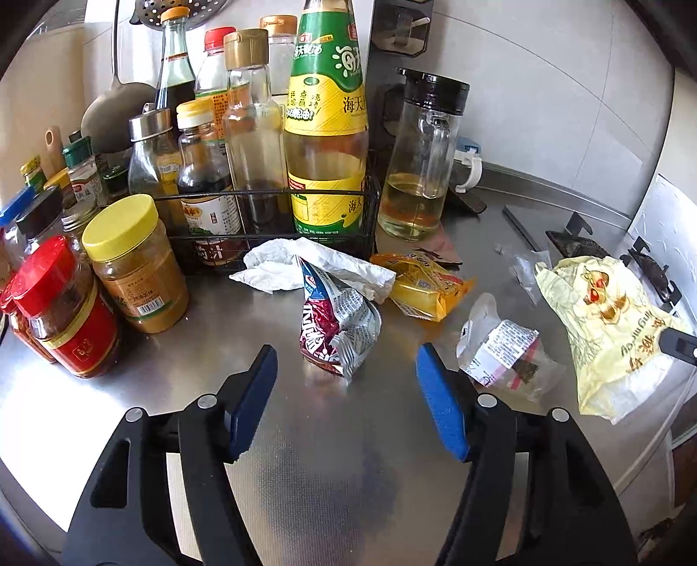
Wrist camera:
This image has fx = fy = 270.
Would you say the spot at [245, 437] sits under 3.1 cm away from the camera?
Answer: No
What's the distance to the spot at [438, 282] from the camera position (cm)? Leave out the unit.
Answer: 21.5
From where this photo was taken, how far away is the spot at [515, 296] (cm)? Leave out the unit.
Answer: 27.2
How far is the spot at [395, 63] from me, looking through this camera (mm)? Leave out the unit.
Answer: 331
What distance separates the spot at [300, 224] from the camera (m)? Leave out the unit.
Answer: 0.233
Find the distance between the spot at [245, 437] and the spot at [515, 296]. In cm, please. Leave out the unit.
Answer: 30.6
